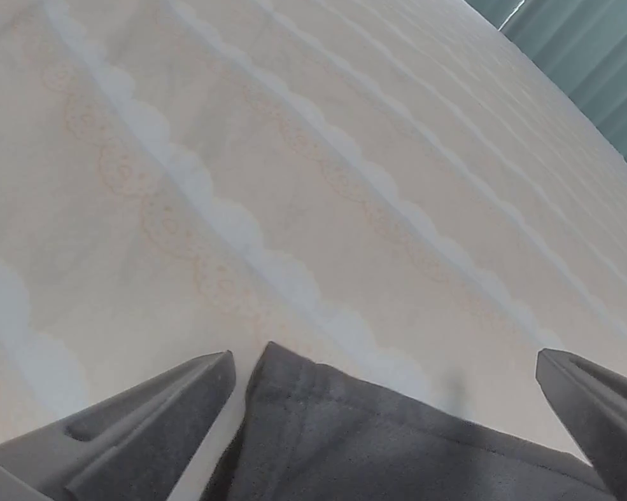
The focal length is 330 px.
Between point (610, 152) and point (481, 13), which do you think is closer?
point (610, 152)

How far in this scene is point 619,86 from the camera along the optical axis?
827 mm

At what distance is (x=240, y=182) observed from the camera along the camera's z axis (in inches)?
5.30

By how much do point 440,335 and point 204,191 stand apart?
0.374 ft

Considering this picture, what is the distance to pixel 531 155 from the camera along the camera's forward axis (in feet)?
0.951

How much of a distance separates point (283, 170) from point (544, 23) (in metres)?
1.433

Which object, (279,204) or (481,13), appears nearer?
(279,204)

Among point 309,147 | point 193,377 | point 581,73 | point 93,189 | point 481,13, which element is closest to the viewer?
point 193,377

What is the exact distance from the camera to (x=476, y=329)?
0.145m

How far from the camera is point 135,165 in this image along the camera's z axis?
0.390 feet

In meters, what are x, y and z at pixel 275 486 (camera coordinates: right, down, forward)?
(-0.013, 0.066, 0.085)

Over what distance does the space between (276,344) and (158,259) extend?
0.047m

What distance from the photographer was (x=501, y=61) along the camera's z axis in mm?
487

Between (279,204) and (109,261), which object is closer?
(109,261)

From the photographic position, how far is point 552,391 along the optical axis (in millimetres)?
78

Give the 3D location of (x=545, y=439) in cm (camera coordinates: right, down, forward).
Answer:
(10.6, 9.7, 12.6)

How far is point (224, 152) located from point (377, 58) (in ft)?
0.599

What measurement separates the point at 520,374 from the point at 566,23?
1.431m

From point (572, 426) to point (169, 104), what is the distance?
0.616 feet

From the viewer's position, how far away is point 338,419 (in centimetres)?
10.0

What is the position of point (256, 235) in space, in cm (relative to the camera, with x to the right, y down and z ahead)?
(-2.2, -0.5, 12.7)

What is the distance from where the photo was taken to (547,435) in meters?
0.128

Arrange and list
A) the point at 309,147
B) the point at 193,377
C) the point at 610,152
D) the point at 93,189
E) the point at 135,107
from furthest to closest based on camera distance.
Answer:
the point at 610,152
the point at 309,147
the point at 135,107
the point at 93,189
the point at 193,377
